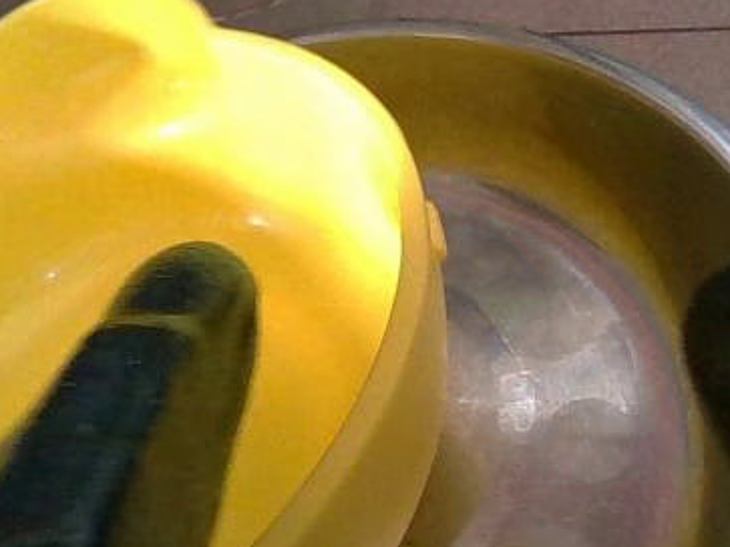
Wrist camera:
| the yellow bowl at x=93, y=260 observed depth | 156 millimetres. |
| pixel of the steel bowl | x=616, y=419 |
